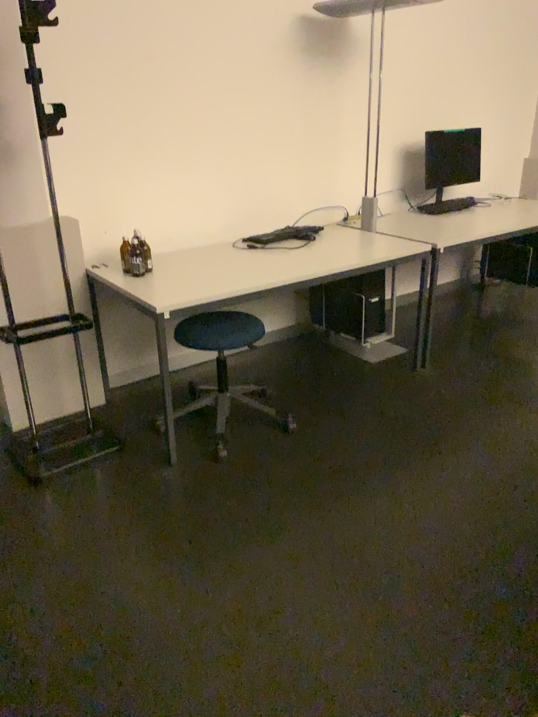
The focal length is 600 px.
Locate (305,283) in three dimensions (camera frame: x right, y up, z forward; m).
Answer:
(0.17, 0.31, 2.71)

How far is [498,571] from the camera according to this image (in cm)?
196

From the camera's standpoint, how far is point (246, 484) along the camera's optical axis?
8.01 feet

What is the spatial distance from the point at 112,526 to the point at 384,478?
1.09 meters

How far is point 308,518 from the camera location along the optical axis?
223cm

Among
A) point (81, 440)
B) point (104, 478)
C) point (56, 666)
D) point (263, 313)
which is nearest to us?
point (56, 666)

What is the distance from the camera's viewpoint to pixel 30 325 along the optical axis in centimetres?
278

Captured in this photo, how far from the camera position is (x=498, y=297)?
4.48m

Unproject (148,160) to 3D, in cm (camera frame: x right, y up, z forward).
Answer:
(-61, 98, 306)

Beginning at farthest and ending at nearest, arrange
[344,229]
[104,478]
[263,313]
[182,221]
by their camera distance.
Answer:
1. [263,313]
2. [344,229]
3. [182,221]
4. [104,478]

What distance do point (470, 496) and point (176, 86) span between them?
93.9 inches

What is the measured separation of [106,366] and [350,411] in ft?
4.35

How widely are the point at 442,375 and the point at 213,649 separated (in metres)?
2.10

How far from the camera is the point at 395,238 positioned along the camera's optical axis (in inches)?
131

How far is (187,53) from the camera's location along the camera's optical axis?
300 centimetres

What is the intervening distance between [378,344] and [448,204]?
49.6 inches

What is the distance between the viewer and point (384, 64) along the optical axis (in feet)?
12.5

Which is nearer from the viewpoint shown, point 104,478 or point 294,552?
point 294,552

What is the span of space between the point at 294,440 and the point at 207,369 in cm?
78

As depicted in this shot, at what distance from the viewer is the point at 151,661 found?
1.67m

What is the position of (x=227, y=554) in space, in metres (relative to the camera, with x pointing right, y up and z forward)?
(-0.14, -0.71, 2.06)

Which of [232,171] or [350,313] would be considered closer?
[232,171]

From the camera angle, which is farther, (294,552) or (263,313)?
(263,313)
